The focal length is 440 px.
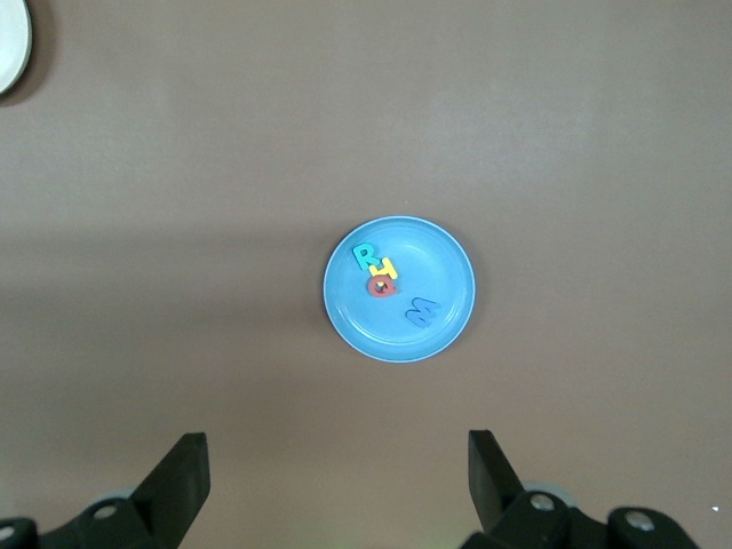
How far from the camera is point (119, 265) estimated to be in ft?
2.055

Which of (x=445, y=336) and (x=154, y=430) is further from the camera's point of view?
(x=154, y=430)

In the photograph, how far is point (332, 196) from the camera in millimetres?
584

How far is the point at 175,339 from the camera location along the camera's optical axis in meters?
0.643

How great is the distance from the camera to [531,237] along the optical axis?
575 millimetres

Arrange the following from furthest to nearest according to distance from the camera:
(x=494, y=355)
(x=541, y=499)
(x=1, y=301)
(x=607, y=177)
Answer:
(x=1, y=301) → (x=494, y=355) → (x=607, y=177) → (x=541, y=499)

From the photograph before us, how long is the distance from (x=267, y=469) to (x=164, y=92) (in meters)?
0.559

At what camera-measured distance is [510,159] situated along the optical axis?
558 mm

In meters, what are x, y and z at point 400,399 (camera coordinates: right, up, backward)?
(0.046, -0.177, -0.636)

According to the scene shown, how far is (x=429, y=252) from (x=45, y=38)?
571 mm

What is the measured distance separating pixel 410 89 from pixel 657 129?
0.307 meters

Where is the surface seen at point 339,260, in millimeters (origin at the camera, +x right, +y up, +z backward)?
(-39, 21, -584)

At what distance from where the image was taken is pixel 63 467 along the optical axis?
2.312ft

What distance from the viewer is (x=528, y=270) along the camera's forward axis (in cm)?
58.5

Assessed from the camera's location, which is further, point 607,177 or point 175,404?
point 175,404

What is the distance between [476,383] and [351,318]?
0.199 metres

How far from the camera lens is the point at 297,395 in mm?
647
